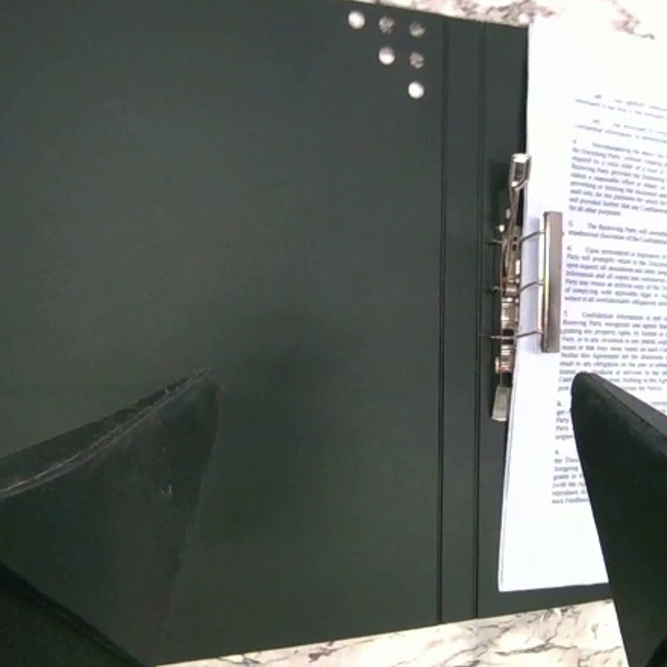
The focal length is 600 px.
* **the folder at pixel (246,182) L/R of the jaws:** Left.
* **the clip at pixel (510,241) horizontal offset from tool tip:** 5cm to the right.
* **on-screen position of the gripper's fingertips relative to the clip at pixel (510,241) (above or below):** Below.
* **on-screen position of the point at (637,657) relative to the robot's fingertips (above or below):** Below.
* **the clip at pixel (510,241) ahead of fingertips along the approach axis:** 14cm.
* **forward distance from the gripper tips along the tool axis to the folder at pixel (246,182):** 14cm.
